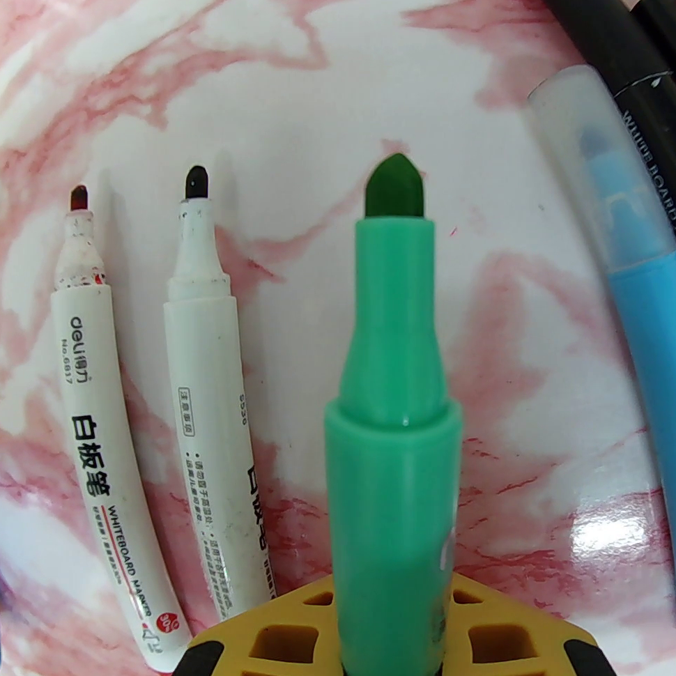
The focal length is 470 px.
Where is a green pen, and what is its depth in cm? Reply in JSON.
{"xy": [389, 417], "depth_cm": 4.4}
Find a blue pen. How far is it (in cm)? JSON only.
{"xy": [661, 389], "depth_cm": 7.1}
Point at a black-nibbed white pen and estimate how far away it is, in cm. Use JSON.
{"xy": [208, 389], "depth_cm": 8.1}
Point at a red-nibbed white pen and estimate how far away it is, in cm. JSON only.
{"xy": [97, 417], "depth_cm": 8.6}
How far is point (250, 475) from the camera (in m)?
0.088
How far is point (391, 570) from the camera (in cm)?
4.6
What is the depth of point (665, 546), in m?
0.085
